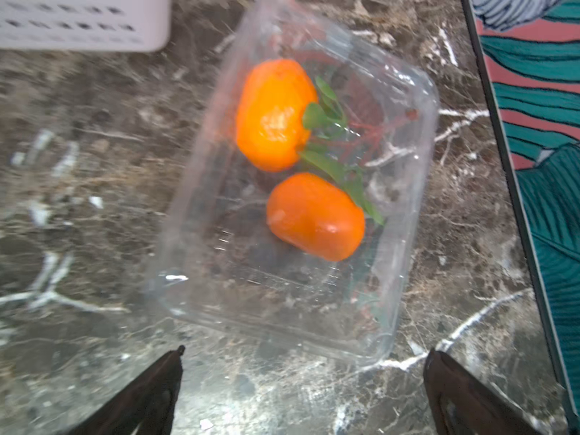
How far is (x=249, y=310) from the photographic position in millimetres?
182

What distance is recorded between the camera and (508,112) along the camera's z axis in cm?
30.5

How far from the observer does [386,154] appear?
0.223 metres

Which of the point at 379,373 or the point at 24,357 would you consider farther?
the point at 379,373

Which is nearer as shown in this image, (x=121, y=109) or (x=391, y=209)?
(x=121, y=109)

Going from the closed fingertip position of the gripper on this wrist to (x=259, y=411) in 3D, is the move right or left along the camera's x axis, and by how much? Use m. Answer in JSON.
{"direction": "left", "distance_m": 0.027}

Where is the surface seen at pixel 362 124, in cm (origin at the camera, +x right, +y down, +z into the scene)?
(6.7, -7.9, 22.1)

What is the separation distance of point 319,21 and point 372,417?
0.320 metres

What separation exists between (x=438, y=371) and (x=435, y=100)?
0.243m

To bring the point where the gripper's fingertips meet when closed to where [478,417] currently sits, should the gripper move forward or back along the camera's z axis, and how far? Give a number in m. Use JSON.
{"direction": "back", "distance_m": 0.030}

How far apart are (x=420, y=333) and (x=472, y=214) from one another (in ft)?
0.401

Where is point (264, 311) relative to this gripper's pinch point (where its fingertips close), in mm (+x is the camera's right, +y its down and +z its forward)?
(-24, 14, 90)

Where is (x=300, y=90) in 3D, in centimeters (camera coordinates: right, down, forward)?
(0.7, -7.5, 15.7)

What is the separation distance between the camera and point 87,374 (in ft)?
0.521

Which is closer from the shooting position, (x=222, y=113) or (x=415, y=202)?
(x=222, y=113)

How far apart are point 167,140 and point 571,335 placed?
1.574 feet

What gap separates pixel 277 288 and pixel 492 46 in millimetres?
398

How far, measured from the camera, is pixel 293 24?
8.60 inches

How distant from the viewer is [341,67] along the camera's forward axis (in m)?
0.224

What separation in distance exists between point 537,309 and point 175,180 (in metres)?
0.360

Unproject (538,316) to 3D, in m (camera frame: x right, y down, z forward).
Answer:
(0.257, 0.095, 0.234)

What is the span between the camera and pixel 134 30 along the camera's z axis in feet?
0.581

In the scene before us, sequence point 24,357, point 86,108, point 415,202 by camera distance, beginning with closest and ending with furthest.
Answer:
point 24,357 < point 86,108 < point 415,202

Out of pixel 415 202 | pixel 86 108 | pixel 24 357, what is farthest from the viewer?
pixel 415 202

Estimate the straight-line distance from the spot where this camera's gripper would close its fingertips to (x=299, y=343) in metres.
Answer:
0.099

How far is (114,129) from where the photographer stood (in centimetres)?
18.1

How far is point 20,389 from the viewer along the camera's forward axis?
0.498 ft
